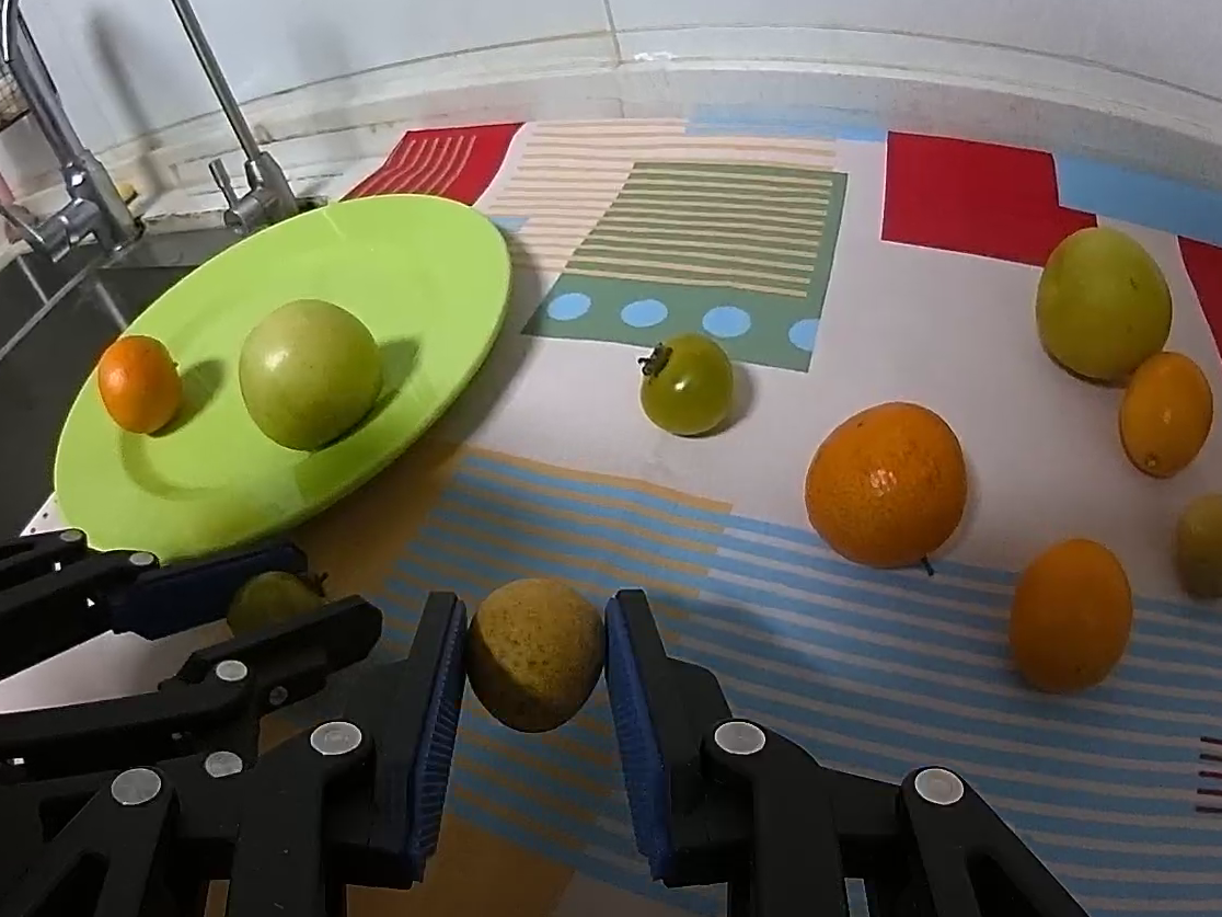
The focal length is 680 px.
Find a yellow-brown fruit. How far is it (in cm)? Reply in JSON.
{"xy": [535, 654], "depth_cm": 11.0}
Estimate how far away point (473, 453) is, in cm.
21.9
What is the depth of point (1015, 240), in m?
0.221
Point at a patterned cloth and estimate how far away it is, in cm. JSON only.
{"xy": [744, 222], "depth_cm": 27.1}
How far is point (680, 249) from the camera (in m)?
0.270
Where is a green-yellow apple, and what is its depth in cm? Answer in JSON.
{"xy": [1104, 301], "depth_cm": 14.5}
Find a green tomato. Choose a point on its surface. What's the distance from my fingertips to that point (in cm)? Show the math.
Where the fingertips would meet: pixel (539, 615), depth ≈ 12.9 cm
Green tomato: pixel (686, 386), depth ≈ 18.8 cm
Ahead = object depth − fingertip depth = 18.8 − 12.9 = 5.9 cm
Right of the fingertips ≈ 4.2 cm
Down from the fingertips ≈ -4.9 cm
Straight-line distance = √(ahead² + right² + down²) = √(5.9² + 4.2² + (-4.9)²) = 8.7 cm
